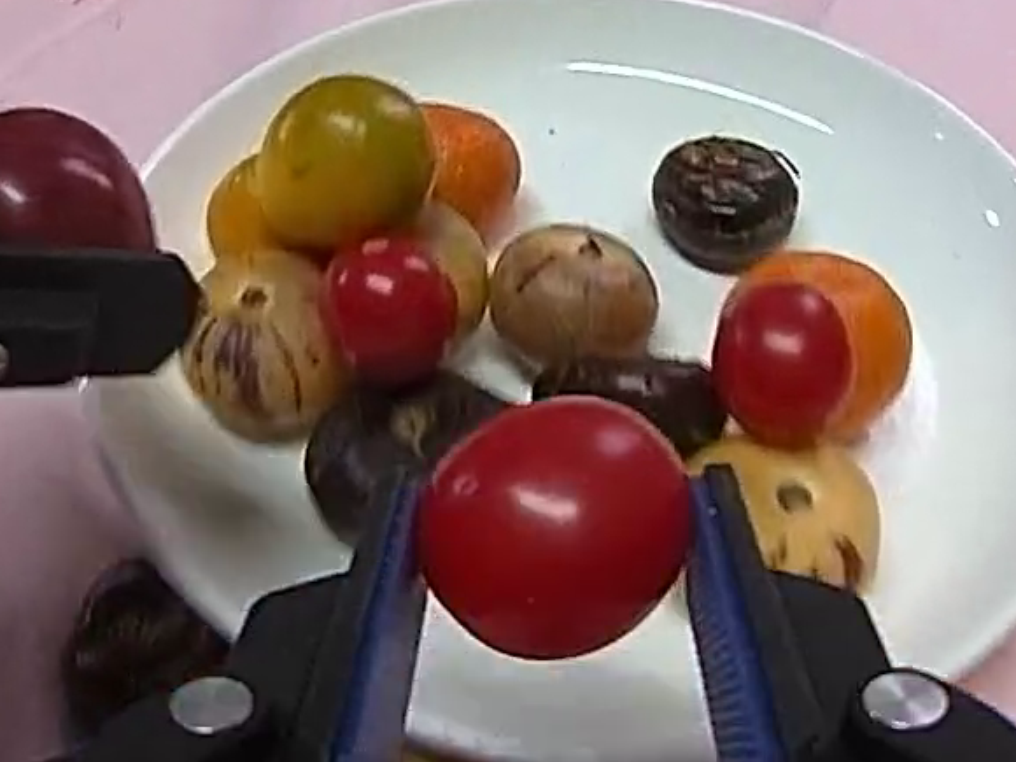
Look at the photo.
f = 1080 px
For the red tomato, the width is 0.03 m.
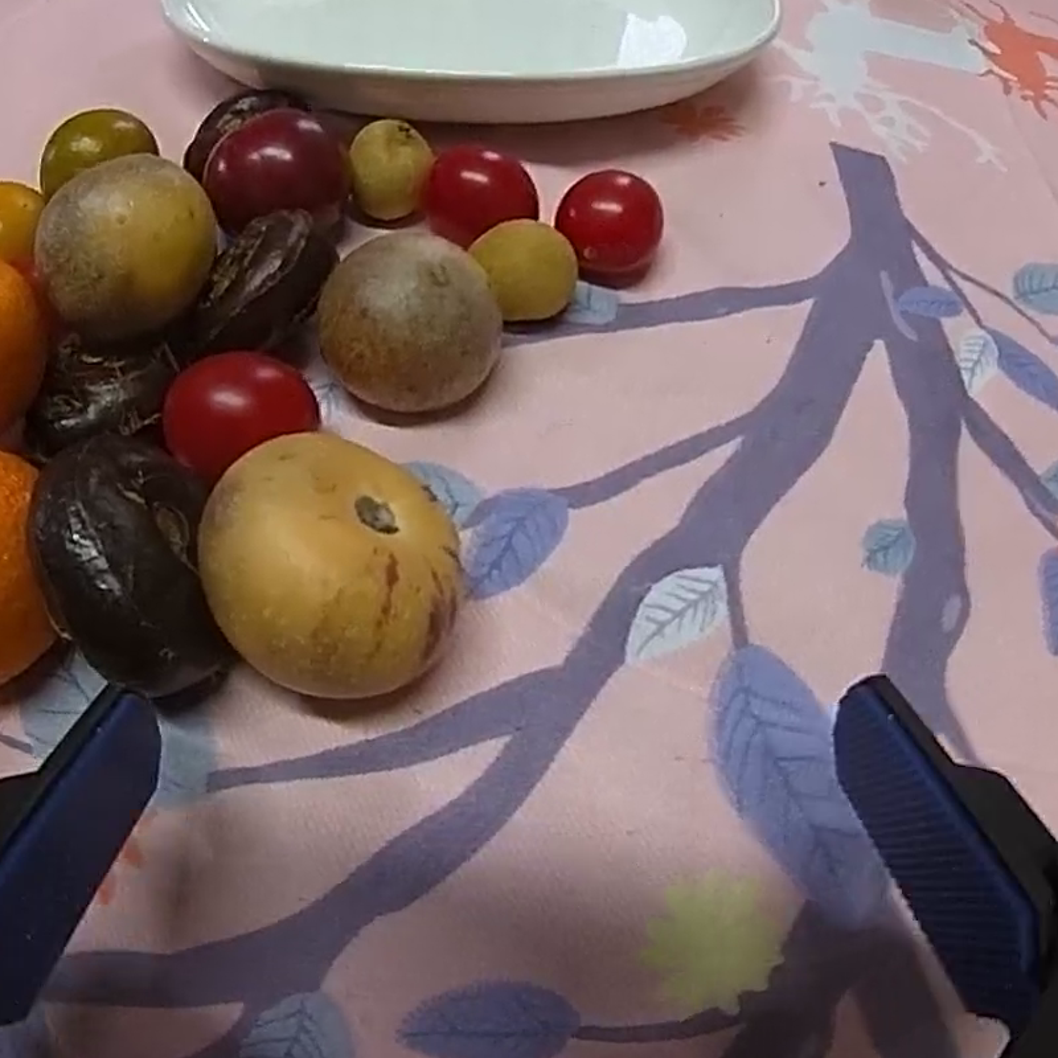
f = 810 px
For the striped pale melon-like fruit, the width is 0.04 m.
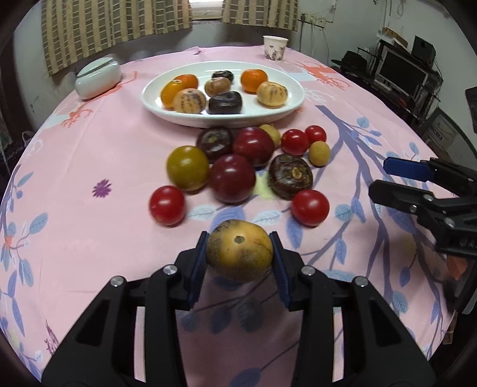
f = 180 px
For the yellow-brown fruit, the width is 0.04 m.
